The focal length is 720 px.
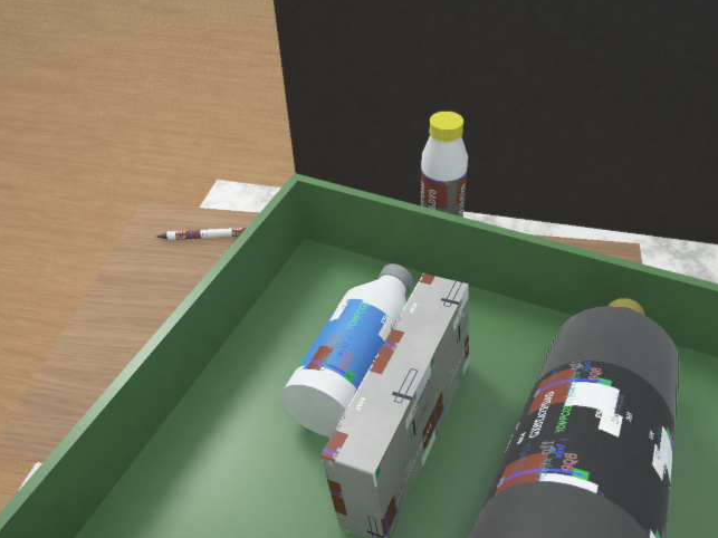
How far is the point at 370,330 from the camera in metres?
0.56

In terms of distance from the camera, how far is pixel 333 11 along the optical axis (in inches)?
35.99

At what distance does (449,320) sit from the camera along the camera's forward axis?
0.51 metres

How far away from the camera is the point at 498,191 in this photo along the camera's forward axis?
1040mm

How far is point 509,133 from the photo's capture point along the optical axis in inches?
38.16

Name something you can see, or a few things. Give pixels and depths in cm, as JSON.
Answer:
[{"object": "bottle", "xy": [444, 165], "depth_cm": 65.5}, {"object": "box", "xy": [399, 411], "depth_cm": 46.0}, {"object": "pen", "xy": [202, 233], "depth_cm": 73.1}]

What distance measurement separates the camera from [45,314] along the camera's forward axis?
184.6cm

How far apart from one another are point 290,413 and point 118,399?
0.13m

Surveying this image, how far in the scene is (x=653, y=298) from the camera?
0.58 metres

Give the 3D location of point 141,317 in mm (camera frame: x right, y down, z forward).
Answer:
(-197, 44, 662)

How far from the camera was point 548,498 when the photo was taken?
0.32m

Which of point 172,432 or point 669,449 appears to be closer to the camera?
point 669,449

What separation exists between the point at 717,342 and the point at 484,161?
490 millimetres

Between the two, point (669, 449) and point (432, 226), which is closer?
point (669, 449)

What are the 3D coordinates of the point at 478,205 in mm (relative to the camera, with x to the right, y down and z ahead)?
(178, -94, 1067)

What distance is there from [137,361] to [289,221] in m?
0.21

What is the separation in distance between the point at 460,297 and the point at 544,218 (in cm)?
56.8
